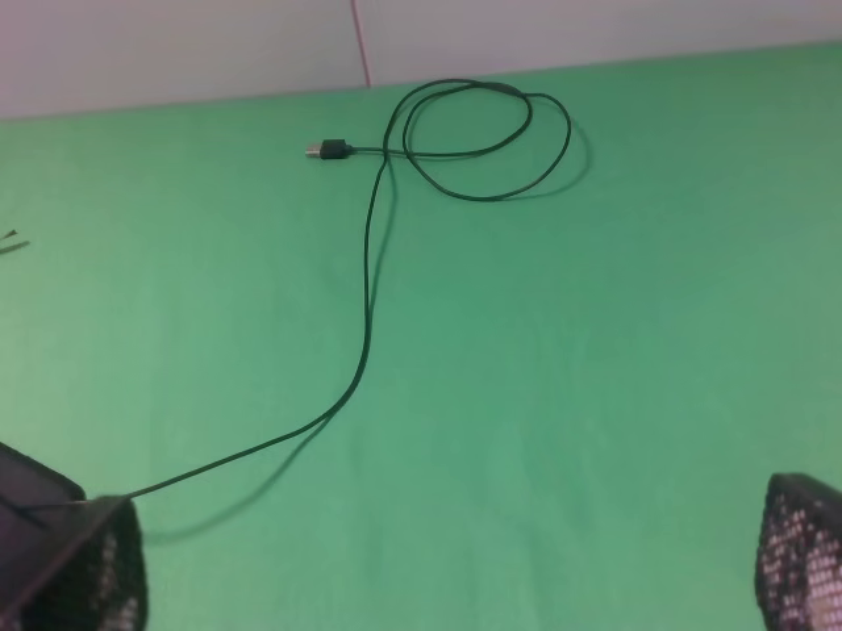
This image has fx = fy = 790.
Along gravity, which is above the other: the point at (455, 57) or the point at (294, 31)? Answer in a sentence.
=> It's the point at (294, 31).
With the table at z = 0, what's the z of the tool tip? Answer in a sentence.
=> I'd estimate 248 mm.
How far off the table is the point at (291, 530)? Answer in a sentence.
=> Its height is 0 mm.
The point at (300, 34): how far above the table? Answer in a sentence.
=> Its height is 58 mm.
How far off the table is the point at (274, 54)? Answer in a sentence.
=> Its height is 43 mm.
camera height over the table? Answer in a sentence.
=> The camera is at 357 mm.
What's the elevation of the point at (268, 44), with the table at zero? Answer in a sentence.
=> It's 52 mm up.
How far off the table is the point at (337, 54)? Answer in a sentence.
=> Its height is 38 mm.
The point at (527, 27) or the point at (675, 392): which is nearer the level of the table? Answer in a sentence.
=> The point at (675, 392) is lower.
